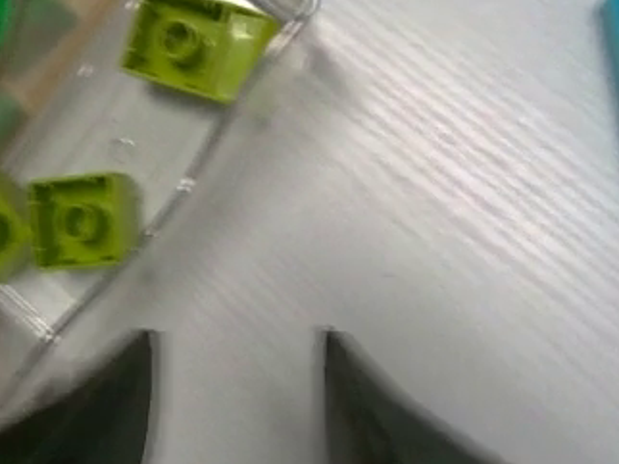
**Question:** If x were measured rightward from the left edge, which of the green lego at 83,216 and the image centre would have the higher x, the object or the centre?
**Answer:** the centre

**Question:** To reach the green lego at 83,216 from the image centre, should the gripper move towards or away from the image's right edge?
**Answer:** away from

